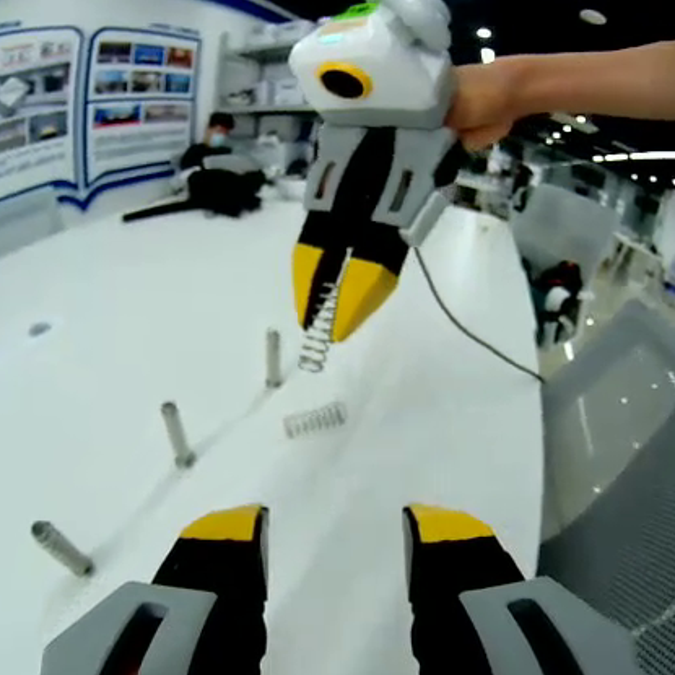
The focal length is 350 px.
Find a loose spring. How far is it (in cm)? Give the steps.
Pixel: (316, 420)
Opposite edges: (285, 429), (348, 410)
Apparent size = √((348 - 285)² + (429 - 410)²) = 66 px
Real size ≈ 5.8 cm
Depth = focal length × real size / apparent size = 350 × 5.8 / 66 = 30.8 cm
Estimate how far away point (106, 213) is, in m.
1.834
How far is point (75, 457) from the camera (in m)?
0.215
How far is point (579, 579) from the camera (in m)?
0.168
